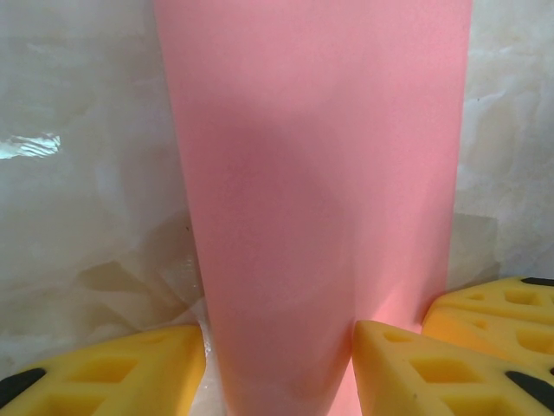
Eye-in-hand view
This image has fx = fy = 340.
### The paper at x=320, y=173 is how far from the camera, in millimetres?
83

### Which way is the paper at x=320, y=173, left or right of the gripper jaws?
right

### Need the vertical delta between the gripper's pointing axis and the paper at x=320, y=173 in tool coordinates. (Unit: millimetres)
44 up

